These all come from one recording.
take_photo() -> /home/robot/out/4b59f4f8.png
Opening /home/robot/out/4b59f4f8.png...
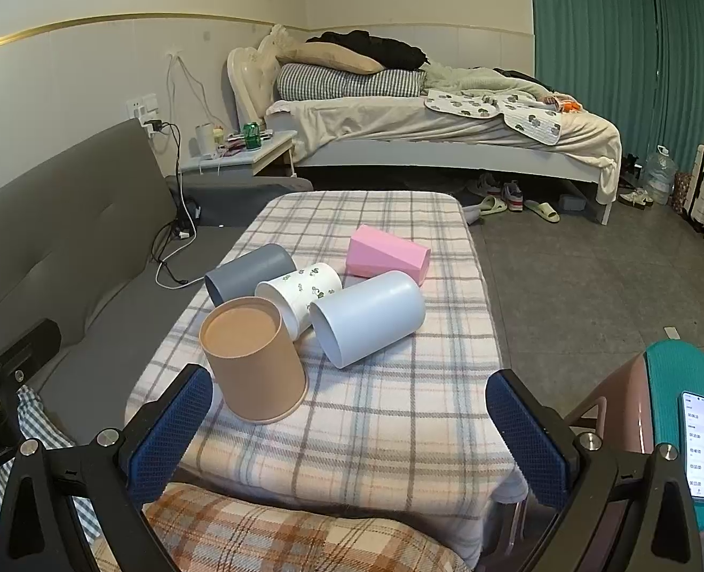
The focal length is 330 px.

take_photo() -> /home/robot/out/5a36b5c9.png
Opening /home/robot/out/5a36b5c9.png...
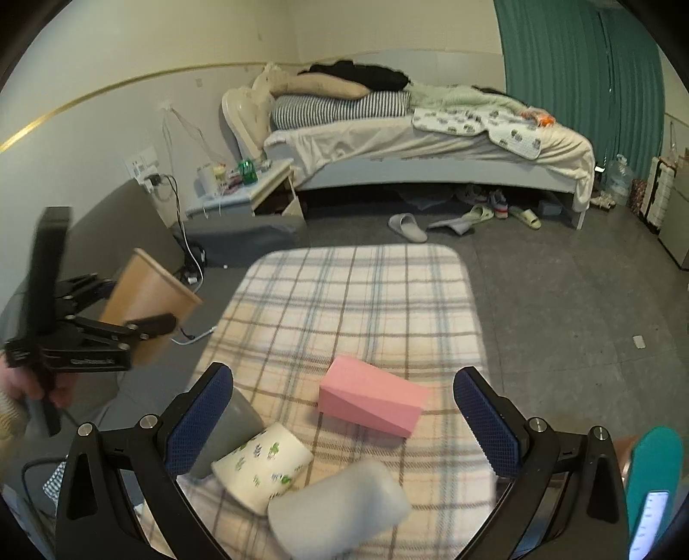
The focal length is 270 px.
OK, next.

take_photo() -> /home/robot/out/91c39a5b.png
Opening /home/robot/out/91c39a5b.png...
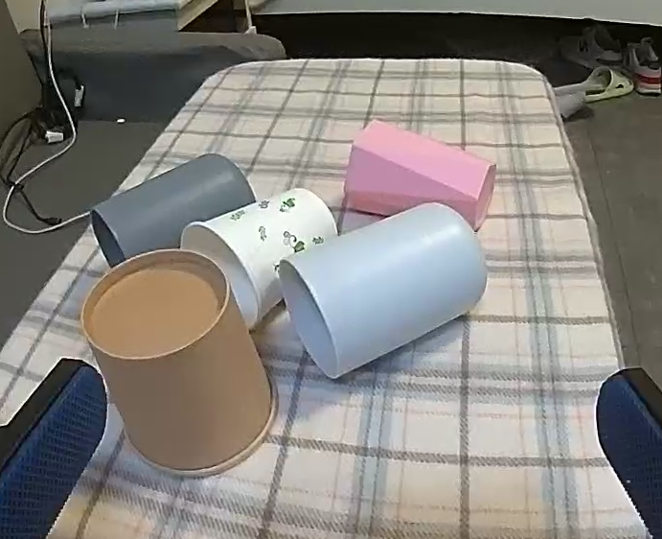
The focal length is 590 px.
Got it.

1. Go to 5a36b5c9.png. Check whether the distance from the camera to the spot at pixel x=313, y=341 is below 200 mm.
no
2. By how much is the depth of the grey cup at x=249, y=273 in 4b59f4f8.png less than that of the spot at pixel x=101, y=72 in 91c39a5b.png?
662 mm
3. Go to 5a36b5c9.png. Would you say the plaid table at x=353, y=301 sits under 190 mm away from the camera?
no
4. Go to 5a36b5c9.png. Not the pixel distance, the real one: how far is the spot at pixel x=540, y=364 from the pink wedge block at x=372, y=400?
about 851 mm
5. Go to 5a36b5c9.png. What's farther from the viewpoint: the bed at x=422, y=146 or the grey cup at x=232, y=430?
the bed
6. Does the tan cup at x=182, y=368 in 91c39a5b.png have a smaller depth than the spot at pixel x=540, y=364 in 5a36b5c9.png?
yes
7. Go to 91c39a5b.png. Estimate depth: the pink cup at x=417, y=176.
about 394 mm
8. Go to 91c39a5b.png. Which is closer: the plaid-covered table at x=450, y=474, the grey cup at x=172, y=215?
the plaid-covered table
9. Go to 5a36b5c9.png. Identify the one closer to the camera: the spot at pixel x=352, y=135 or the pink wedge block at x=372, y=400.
the pink wedge block at x=372, y=400
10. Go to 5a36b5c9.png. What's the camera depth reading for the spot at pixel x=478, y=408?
about 82 mm
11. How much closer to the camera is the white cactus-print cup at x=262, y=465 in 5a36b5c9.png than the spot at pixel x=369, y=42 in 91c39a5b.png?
1739 mm
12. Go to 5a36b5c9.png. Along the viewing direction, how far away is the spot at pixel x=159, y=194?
about 887 mm
